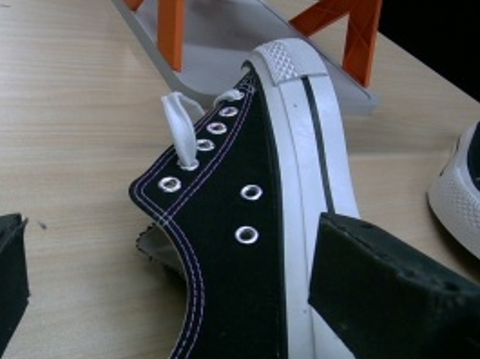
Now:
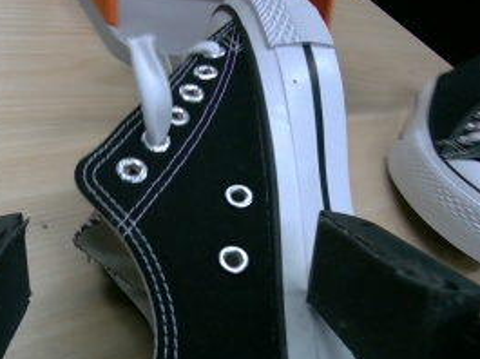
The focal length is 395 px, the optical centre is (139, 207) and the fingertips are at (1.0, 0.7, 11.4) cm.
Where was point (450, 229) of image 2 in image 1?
out of view
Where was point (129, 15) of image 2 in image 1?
[191, 64]
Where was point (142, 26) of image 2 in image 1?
[201, 73]
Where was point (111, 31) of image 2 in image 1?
[175, 76]
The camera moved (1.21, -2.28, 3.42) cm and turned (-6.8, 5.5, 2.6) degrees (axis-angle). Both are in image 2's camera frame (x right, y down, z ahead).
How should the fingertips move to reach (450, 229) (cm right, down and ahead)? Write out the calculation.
In image 1: out of view, so can't triangulate
Depth by eye ≈ 23.2 cm
Right of the camera ≈ 18.5 cm
Down from the camera ≈ 1.3 cm
Offset = (right, down, depth) - fingertips = (18.5, 1.3, 23.2) - (1.0, 0.7, 11.4) = (17.5, 0.6, 11.8) cm
Would closing now pinch that exact spot? no
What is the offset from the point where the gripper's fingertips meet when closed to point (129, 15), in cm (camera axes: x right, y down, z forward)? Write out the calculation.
In image 1: (191, 64)
Lens distortion: small, but the shift is too small to rely on once the turn is undone
Depth by eye ≈ 29.8 cm
Right of the camera = (x - centre x) × depth / focal length = (129 - 139) × 29.8 / 395 = -0.8 cm
Down from the camera = (y - centre y) × depth / focal length = (15 - 207) × 29.8 / 395 = -14.5 cm
Offset = (right, down, depth) - fingertips = (-0.8, -14.5, 29.8) - (1.0, 0.7, 11.4) = (-1.8, -15.2, 18.4) cm
Would closing now pinch that exact spot? no
